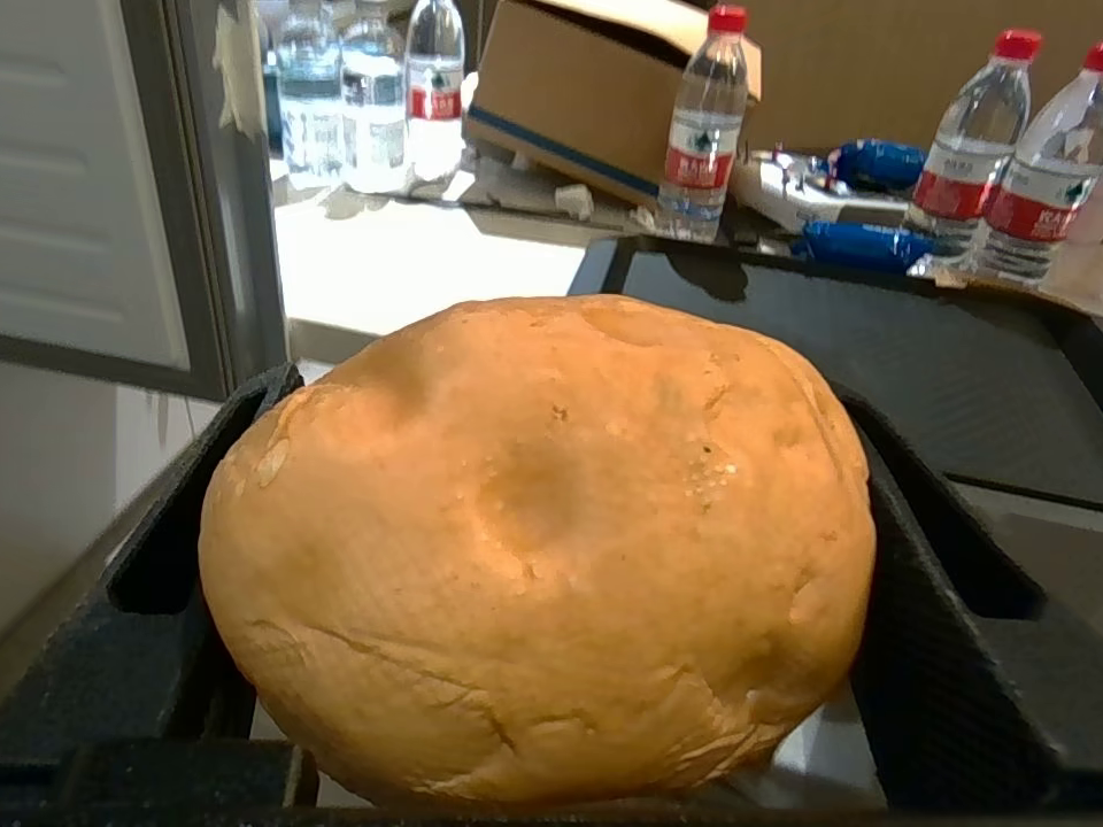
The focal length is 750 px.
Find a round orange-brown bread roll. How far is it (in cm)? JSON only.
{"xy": [538, 540], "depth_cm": 7.0}
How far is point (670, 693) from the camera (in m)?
0.07
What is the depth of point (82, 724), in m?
0.07
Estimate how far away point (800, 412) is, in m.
0.08
